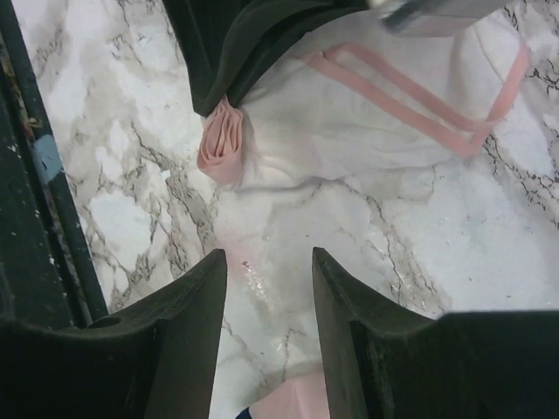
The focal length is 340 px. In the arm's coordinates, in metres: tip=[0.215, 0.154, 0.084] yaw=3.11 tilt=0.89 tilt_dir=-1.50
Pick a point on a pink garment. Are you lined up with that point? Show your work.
Pink garment: pixel (300, 399)
Spot straight below the gripper: (286, 243)
Gap right in the picture ≈ 0.008 m
Gap up in the picture ≈ -0.099 m
Picture right, in the arm's axes = (cos(yaw), sin(yaw)) = (cos(3.11), sin(3.11)) = (-1.000, 0.032)
Picture up, in the arm's axes = (-sin(yaw), cos(yaw)) = (-0.032, -1.000)
Move = gap right × picture right + gap up × picture up = 0.008 × (-1.000, 0.032) + (-0.099) × (-0.032, -1.000) = (-0.005, 0.099) m
Goal = tip + move = (0.215, 0.154) + (-0.005, 0.099) = (0.210, 0.253) m
Distance to move = √((-0.005)² + 0.099²) = 0.099 m
Lined up (within 0.02 m)? 0.099 ≥ 0.02, so no
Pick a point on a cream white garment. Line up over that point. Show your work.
Cream white garment: pixel (309, 127)
Spot straight below the gripper: (286, 243)
Gap right in the picture ≈ 0.016 m
Gap up in the picture ≈ 0.075 m
Picture right, in the arm's axes = (cos(yaw), sin(yaw)) = (cos(3.11), sin(3.11)) = (-1.000, 0.032)
Picture up, in the arm's axes = (-sin(yaw), cos(yaw)) = (-0.032, -1.000)
Move = gap right × picture right + gap up × picture up = 0.016 × (-1.000, 0.032) + 0.075 × (-0.032, -1.000) = (-0.018, -0.074) m
Goal = tip + move = (0.215, 0.154) + (-0.018, -0.074) = (0.197, 0.080) m
Distance to move = √((-0.018)² + (-0.074)²) = 0.076 m
Lined up already (within 0.02 m)? 0.076 ≥ 0.02, so no
